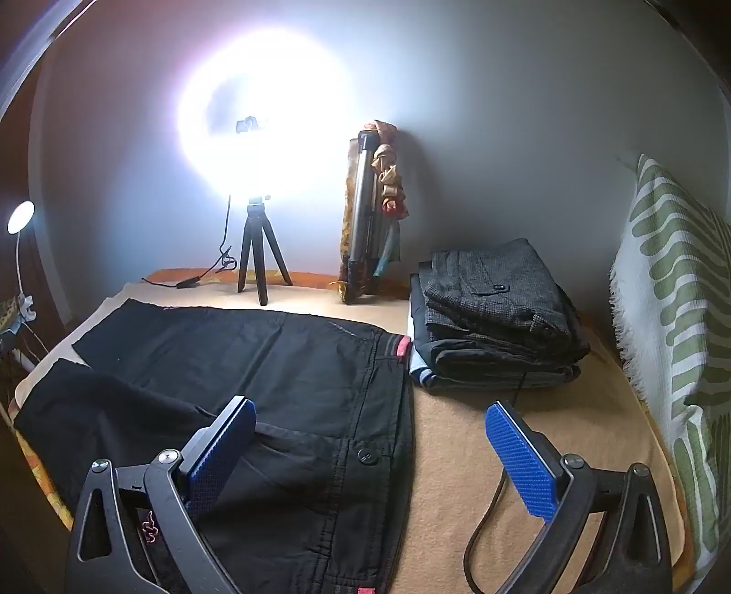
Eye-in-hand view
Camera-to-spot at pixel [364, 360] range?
35.8cm
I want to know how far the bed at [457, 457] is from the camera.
24.9cm
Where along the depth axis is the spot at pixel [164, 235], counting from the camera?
60.5cm
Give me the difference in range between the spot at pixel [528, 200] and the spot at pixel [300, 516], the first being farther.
26.5cm
